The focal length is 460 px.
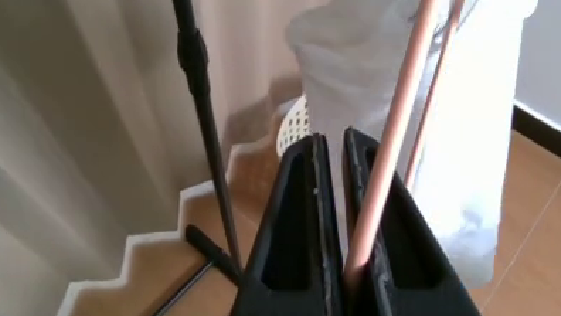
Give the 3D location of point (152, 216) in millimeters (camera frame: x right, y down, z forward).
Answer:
(-339, 154, 1244)

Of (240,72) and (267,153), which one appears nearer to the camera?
(240,72)

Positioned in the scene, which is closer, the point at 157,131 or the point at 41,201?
the point at 41,201

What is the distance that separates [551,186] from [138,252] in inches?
50.22

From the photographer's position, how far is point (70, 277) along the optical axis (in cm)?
115.3

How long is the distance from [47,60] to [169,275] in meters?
0.701

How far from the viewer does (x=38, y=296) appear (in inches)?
41.25

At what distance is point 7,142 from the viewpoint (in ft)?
2.474

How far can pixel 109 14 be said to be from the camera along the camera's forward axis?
83.1 centimetres

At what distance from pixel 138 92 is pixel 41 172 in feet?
0.849

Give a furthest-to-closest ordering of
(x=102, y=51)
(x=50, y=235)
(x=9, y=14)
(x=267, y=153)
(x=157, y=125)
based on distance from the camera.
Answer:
(x=267, y=153) > (x=157, y=125) > (x=50, y=235) > (x=102, y=51) > (x=9, y=14)

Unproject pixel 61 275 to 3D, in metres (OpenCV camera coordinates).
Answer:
(-0.527, 0.284, 1.129)

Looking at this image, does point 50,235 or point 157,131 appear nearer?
point 50,235

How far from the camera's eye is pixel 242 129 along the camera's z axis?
1411mm

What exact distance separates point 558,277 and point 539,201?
24.5 centimetres

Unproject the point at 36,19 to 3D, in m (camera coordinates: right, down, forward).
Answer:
(-0.356, -0.203, 0.693)

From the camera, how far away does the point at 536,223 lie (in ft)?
4.452

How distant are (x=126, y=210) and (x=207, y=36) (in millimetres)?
492

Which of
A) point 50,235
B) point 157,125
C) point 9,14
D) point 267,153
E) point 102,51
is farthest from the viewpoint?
point 267,153

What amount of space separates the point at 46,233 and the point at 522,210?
128.7 centimetres

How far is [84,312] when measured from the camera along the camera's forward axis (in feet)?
3.986

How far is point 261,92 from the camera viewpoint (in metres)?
1.340

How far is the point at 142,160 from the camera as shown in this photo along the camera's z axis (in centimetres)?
103.9
